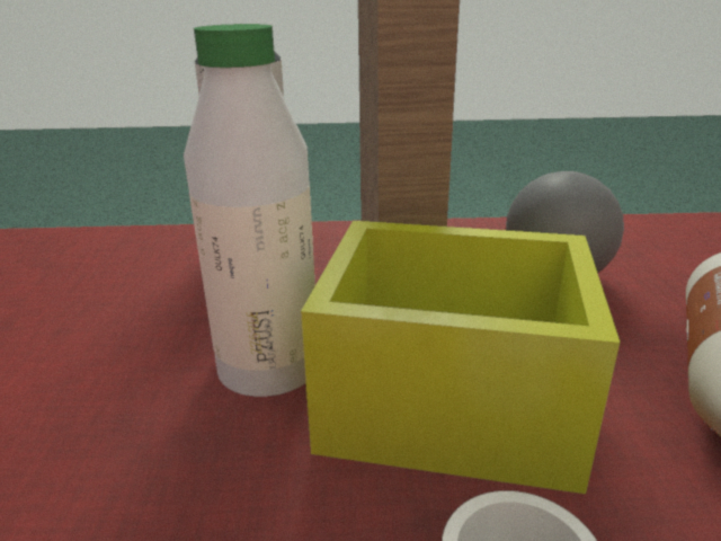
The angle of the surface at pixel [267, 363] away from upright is 0°.
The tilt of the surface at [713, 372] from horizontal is 67°.
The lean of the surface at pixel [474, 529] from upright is 1°.
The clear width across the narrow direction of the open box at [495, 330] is 70 millimeters.
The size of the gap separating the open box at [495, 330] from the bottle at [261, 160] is 13 millimeters.
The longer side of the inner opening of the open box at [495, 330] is 91 millimeters.
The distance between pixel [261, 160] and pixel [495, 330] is 108 millimeters.
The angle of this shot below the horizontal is 27°.
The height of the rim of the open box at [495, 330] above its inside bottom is 60 millimeters.
